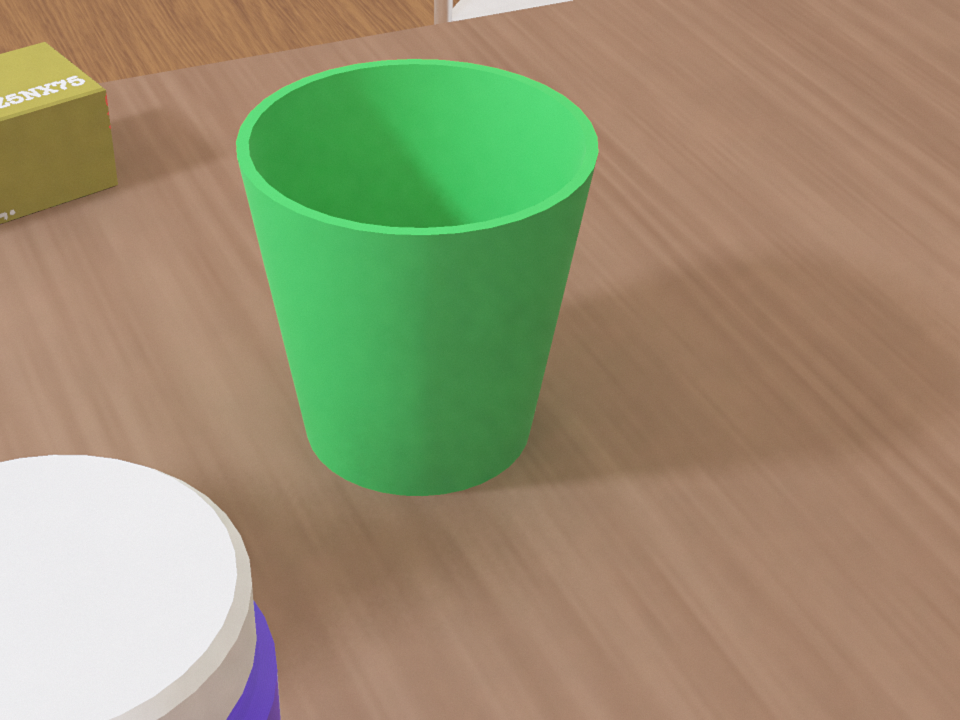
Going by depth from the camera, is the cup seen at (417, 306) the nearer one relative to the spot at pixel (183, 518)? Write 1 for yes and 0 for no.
0

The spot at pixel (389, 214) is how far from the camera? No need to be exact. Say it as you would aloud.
Eighteen inches.

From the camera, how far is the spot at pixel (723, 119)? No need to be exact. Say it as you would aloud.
Twenty-four inches.

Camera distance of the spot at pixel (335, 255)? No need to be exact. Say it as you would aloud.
Fifteen inches.

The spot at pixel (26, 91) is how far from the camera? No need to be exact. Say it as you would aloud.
Twenty-one inches.

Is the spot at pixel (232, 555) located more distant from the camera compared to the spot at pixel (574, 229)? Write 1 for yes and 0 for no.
0

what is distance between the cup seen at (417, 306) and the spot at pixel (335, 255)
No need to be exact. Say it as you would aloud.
One inch.

